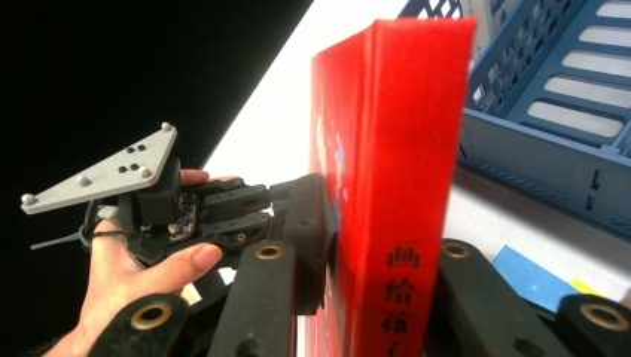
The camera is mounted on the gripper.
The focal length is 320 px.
**The point at <171, 194> from the point at <143, 250>, distance, in centimeters? Number only.**
4.5

**Say the depth of the point at <171, 194>. [centimeters] Number only.**
19.9

**Length of the straight line joining the point at <481, 31> and the point at <183, 261>, in centimeters? Number only.**
23.8

**Estimate how far from the lens the point at <554, 150> is. [centimeters] Number only.**
16.2

